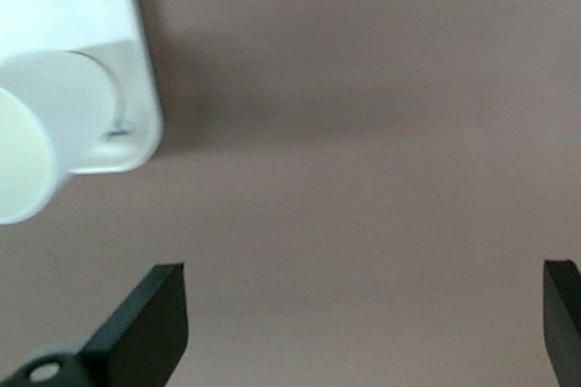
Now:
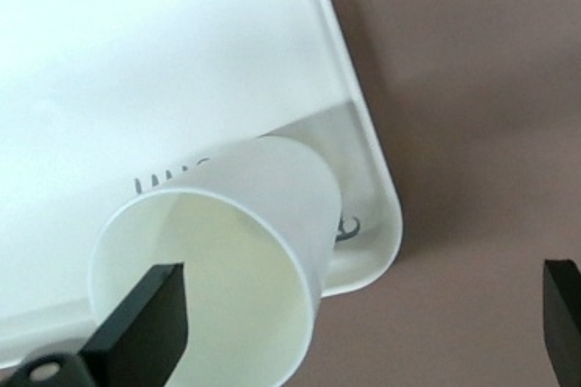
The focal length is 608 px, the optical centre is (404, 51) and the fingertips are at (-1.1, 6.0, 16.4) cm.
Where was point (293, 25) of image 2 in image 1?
out of view
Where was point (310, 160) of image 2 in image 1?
[97, 76]
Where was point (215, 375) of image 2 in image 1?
out of view
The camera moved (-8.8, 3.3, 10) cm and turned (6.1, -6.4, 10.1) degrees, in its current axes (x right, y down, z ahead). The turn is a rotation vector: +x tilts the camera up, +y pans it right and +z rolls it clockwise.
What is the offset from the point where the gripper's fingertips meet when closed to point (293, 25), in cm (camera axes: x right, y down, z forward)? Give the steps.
In image 1: out of view, so can't triangulate
Estimated depth ≈ 25.6 cm
Right of the camera = (x - centre x) * depth / focal length = (293 - 404) * 25.6 / 608 = -4.7 cm
Down from the camera = (y - centre y) * depth / focal length = (25 - 51) * 25.6 / 608 = -1.1 cm
Offset = (right, down, depth) - fingertips = (-4.7, -1.1, 25.6) - (-1.1, 6.0, 16.4) = (-3.6, -7.1, 9.2) cm
Is that point where the fingertips would close? no
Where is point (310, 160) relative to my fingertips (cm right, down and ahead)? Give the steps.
In image 1: (97, 76)
Lens distortion: small
With the camera's turn undone = (97, 76) rotated by (-6.1, 6.4, -10.1) degrees = (188, 184)
Shift in x = 188 - 310 = -122 px
Pixels from centre = 188 - 404 = -216 px
Depth = (focal length * move right - pixels from centre * move ahead) / shift = (608 * (-8.8) - (-216) * 10) / (-122) = (-5350.4 - (-2160)) / (-122) = -3190.4 / (-122) = 26.2 cm
Right of the camera = (x - centre x) * depth / focal length = (310 - 404) * 26.2 / 608 = -4.1 cm
Down from the camera = (y - centre y) * depth / focal length = (160 - 51) * 26.2 / 608 = 4.7 cm
Offset = (right, down, depth) - fingertips = (-4.1, 4.7, 26.2) - (-1.1, 6.0, 16.4) = (-3.0, -1.3, 9.8) cm
Is that point where the fingertips would close? no
